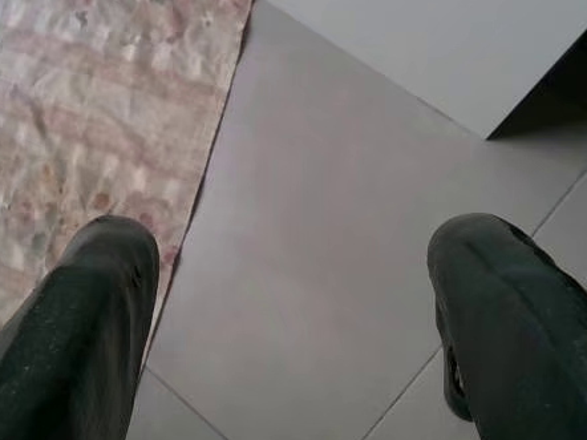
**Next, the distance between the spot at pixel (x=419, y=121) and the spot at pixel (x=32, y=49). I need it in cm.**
56.7 centimetres

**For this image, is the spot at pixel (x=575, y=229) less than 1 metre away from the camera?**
Yes

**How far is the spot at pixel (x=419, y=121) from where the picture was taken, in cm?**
64.7 centimetres

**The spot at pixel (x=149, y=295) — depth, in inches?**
3.7 inches

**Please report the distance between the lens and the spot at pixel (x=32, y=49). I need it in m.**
0.775 metres

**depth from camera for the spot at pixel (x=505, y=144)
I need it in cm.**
62.5 centimetres

